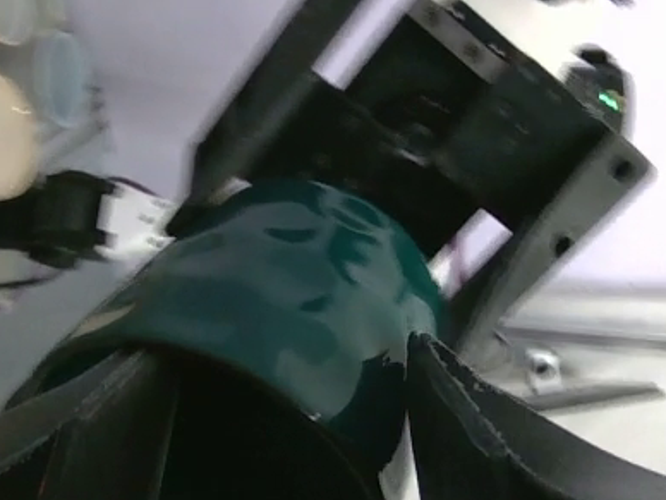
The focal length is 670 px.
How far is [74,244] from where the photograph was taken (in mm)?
585

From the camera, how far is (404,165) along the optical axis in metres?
0.26

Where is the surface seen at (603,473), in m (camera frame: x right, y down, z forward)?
(0.029, 0.024, 0.073)

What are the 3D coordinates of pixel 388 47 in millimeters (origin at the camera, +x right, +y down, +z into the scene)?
(21, -75, 250)

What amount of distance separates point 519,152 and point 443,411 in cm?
15.6

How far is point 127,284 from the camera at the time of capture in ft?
0.50

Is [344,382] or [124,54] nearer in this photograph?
[344,382]

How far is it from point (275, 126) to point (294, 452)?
9.6 cm

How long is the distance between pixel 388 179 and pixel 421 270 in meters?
0.08

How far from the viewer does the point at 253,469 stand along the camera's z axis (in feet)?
0.62

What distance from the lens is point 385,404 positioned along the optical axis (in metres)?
0.14

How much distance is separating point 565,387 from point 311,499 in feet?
2.66

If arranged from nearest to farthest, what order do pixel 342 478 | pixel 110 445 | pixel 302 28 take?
pixel 110 445
pixel 342 478
pixel 302 28

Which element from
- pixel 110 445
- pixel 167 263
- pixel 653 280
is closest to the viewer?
pixel 110 445

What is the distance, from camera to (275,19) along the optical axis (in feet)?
2.66

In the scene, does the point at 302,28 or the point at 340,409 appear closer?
the point at 340,409

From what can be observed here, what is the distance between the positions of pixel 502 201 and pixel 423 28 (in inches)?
2.72

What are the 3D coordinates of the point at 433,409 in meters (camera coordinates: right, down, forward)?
(0.017, 0.027, 0.114)

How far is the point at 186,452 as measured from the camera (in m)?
0.18

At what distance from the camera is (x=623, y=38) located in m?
0.79

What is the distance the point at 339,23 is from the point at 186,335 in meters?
0.13

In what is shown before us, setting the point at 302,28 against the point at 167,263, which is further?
the point at 302,28

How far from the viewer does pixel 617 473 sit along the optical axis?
0.240ft
